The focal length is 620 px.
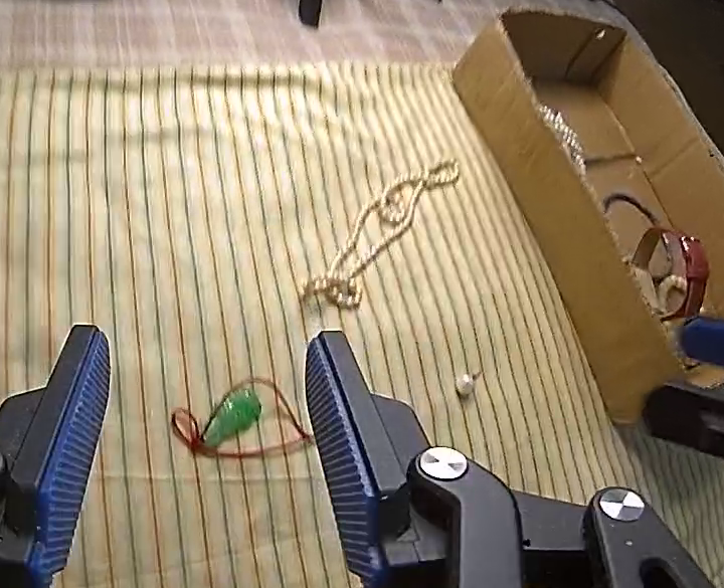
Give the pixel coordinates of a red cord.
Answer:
(230, 415)

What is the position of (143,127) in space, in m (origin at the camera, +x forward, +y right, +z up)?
(0.289, -0.109, 0.083)

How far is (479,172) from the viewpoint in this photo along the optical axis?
0.377 meters

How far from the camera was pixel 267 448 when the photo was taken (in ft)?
0.828

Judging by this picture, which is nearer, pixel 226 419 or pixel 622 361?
pixel 226 419

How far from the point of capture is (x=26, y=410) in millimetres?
83

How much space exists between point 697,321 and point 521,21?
0.243 metres

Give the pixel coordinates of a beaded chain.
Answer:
(377,227)

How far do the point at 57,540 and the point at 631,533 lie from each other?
7.6 cm

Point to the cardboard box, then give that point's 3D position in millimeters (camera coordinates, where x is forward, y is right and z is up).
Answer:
(552, 156), at (334, 110, 72)

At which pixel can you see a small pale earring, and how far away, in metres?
(465, 385), 0.306 metres

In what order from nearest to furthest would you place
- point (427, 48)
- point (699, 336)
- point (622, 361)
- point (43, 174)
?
point (699, 336)
point (43, 174)
point (622, 361)
point (427, 48)

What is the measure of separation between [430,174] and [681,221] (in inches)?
9.02

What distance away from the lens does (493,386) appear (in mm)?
315

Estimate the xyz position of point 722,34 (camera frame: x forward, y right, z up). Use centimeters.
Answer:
(180.9, 135.0, 81.1)

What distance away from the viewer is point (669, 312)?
375mm

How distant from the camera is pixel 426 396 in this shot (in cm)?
29.6

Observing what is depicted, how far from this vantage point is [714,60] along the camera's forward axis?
1630 millimetres

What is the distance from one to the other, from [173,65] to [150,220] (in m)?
0.103

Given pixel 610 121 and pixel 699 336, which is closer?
pixel 699 336

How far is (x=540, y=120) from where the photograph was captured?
332 mm
